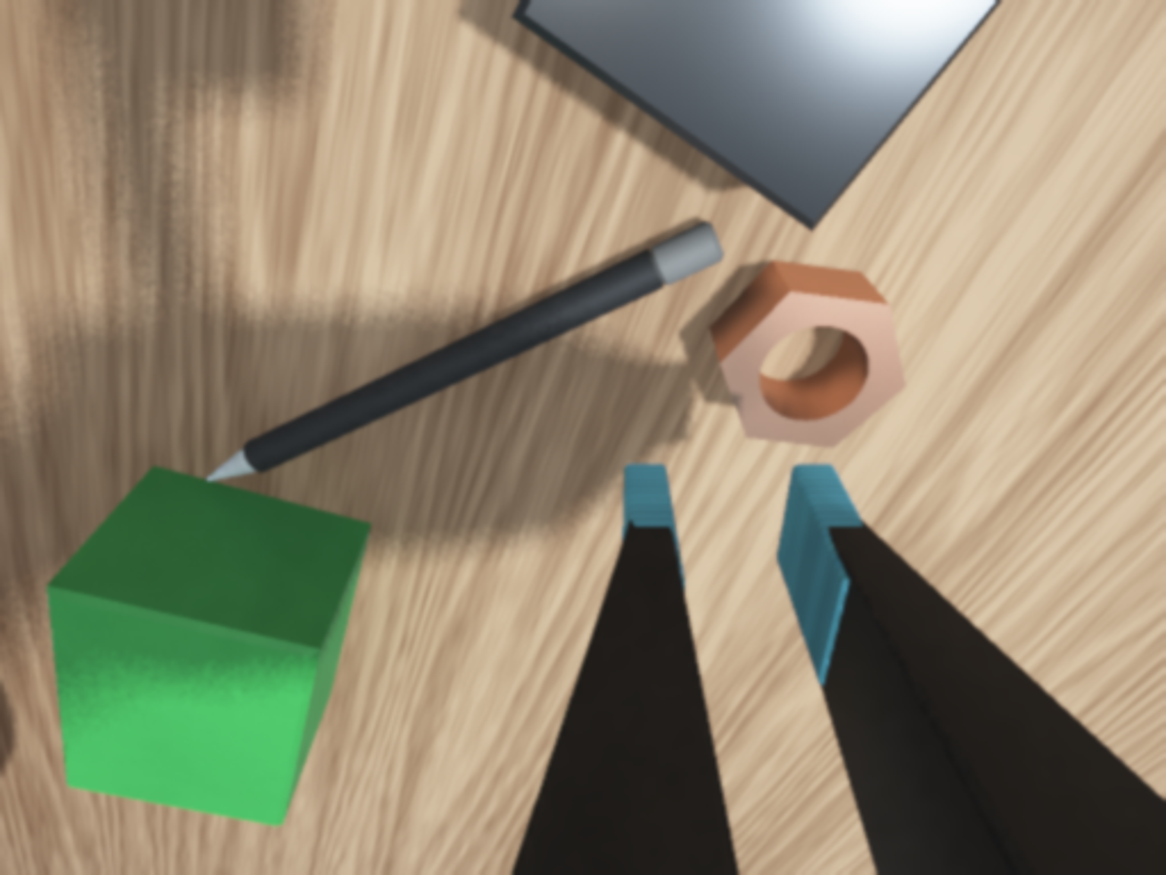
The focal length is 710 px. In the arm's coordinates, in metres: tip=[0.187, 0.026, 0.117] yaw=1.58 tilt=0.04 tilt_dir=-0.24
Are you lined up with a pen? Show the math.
Pen: at (483, 349)
Going straight down, the gripper lands at: (694, 385)
Gap right in the image ≈ -0.045 m
Gap up in the image ≈ 0.012 m
Image right, in the arm's axes = (cos(yaw), sin(yaw)) = (cos(1.58), sin(1.58)) = (-0.009, 1.000)
Image up, in the arm's axes = (-sin(yaw), cos(yaw)) = (-1.000, -0.009)
Move = gap right · image right + gap up · image up = -0.045 · (-0.009, 1.000) + 0.012 · (-1.000, -0.009) = (-0.012, -0.045) m
Target = tip + move = (0.187, 0.026) + (-0.012, -0.045) = (0.175, -0.019) m
Distance to move = √((-0.012)² + (-0.045)²) = 0.047 m
Lined up (within 0.02 m)? 0.047 ≥ 0.02, so no
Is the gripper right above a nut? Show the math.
Nut: at (825, 390)
Going straight down, the gripper lands at: (694, 385)
Gap right in the image ≈ 0.026 m
Gap up in the image ≈ 0.004 m
Image right, in the arm's axes = (cos(yaw), sin(yaw)) = (cos(1.58), sin(1.58)) = (-0.009, 1.000)
Image up, in the arm's axes = (-sin(yaw), cos(yaw)) = (-1.000, -0.009)
Move = gap right · image right + gap up · image up = 0.026 · (-0.009, 1.000) + 0.004 · (-1.000, -0.009) = (-0.004, 0.026) m
Target = tip + move = (0.187, 0.026) + (-0.004, 0.026) = (0.183, 0.052) m
Distance to move = √((-0.004)² + 0.026²) = 0.026 m
Lined up (within 0.02 m)? 0.026 ≥ 0.02, so no
